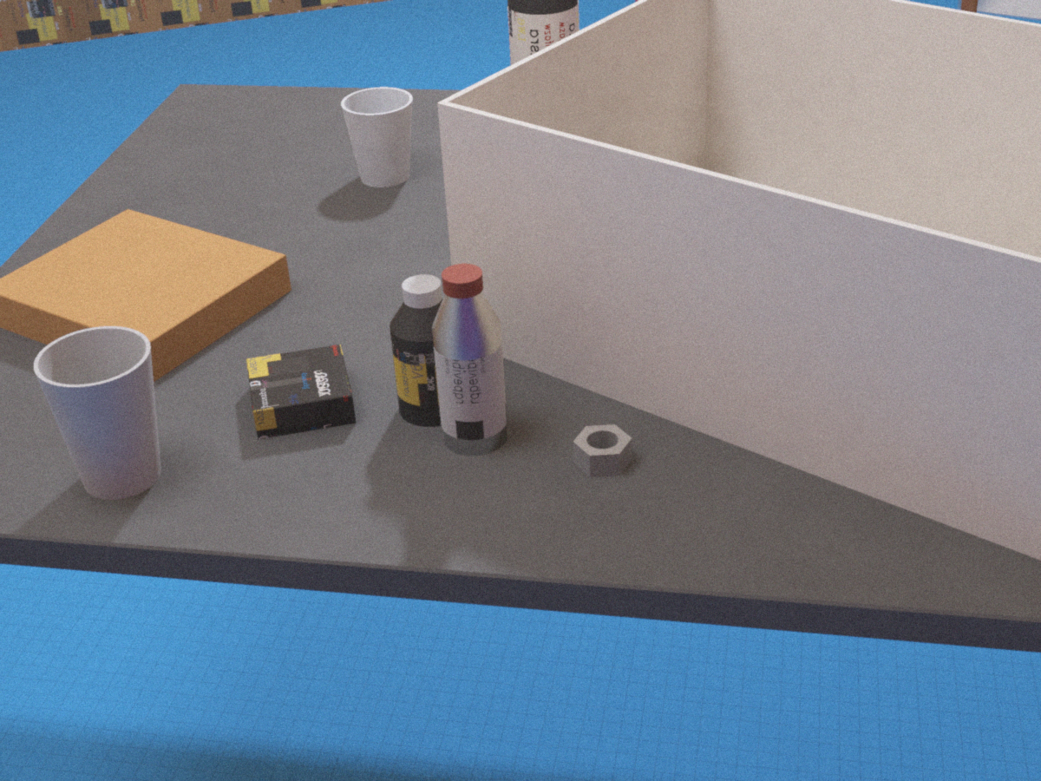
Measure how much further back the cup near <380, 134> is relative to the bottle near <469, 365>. about 42 cm
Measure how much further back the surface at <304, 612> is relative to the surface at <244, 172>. about 49 cm
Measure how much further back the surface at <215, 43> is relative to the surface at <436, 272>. about 273 cm
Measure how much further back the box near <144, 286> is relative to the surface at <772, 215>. about 30 cm
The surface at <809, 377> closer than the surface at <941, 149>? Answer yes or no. yes
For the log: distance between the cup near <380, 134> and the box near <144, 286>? about 32 cm
